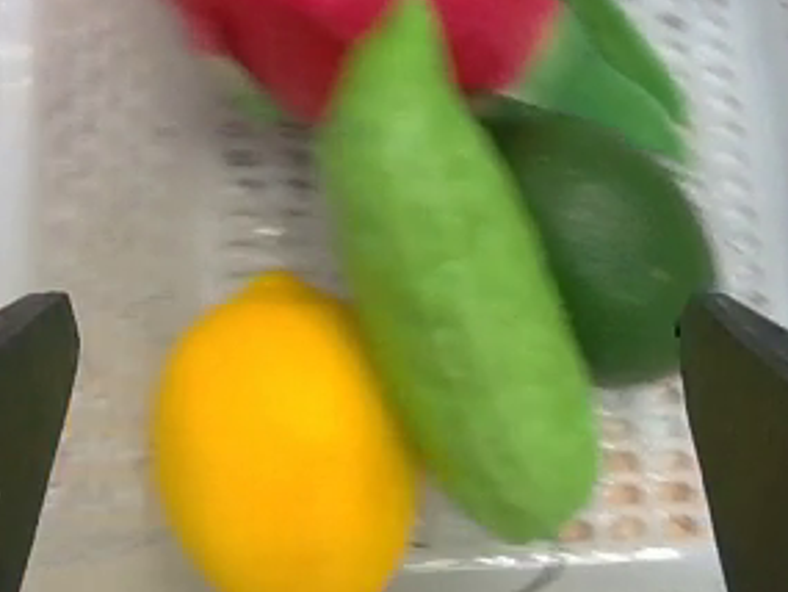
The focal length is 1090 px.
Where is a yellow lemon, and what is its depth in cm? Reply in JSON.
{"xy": [280, 449], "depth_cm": 25.7}
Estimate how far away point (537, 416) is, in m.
0.246
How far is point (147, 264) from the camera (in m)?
0.294
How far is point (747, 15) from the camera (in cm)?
37.6
